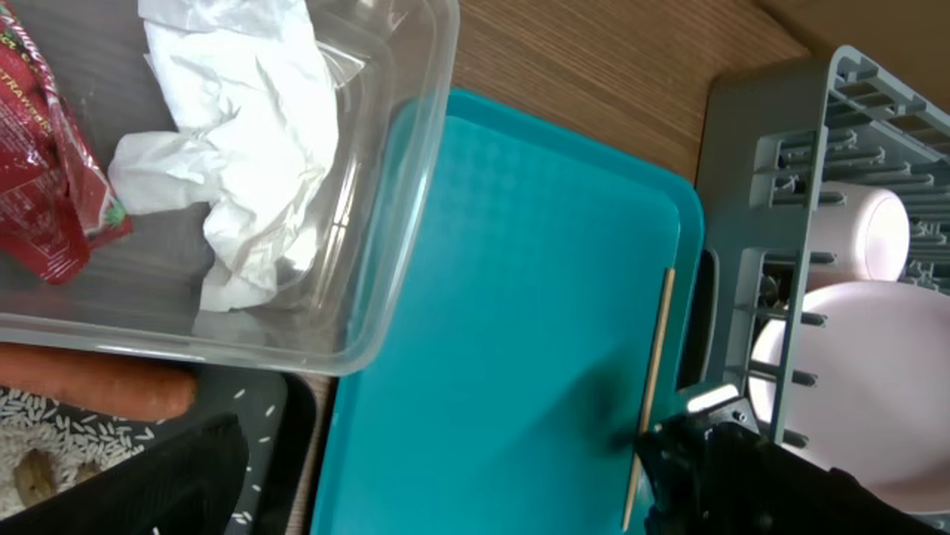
Please estimate the fingertips' distance from the red wrapper. Tell me briefly. Roughly 22.7 centimeters.
